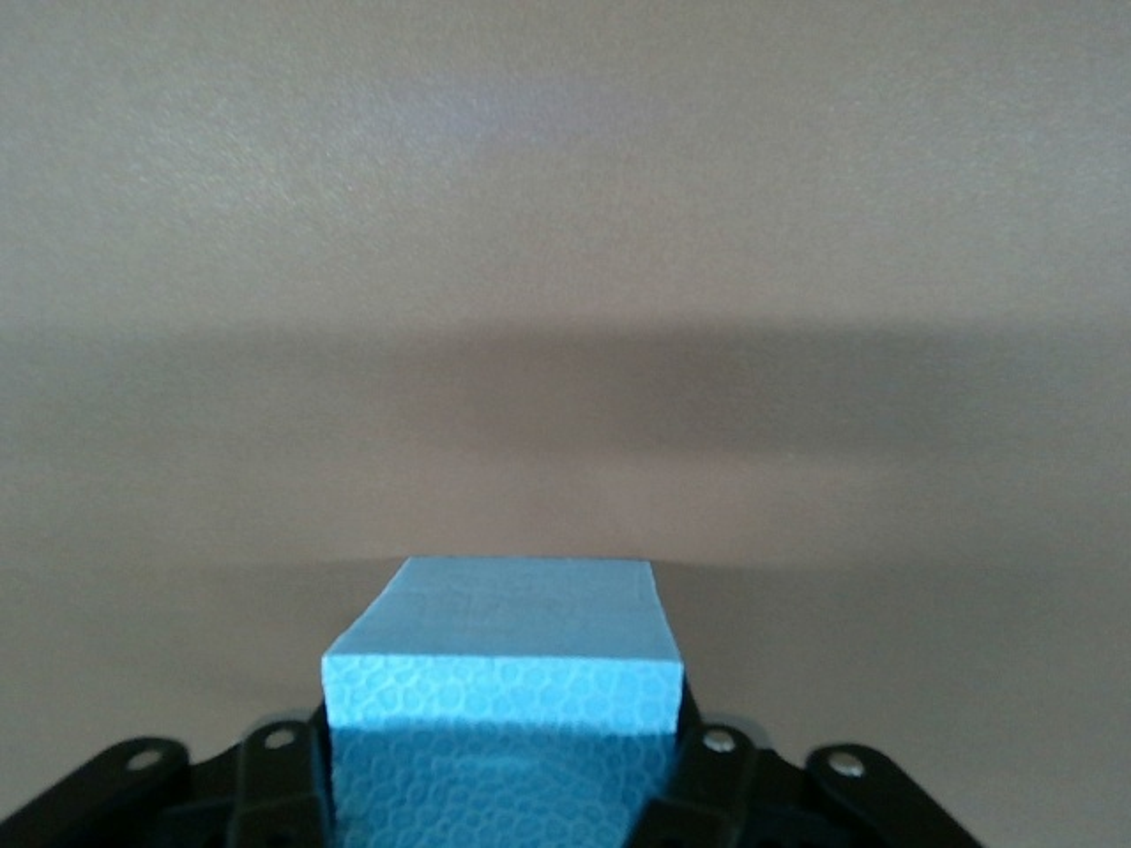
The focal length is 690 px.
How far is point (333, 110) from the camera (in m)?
0.147
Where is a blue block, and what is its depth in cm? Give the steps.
Pixel: (504, 693)
Opposite edges: (327, 703), (679, 703)
Apparent span = 679 - 327 = 352 px
Real span ≈ 6.1 cm
Depth = focal length * real span / apparent span = 690 * 6.1 / 352 = 12.0 cm
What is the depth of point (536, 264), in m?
0.155
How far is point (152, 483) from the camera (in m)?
0.167
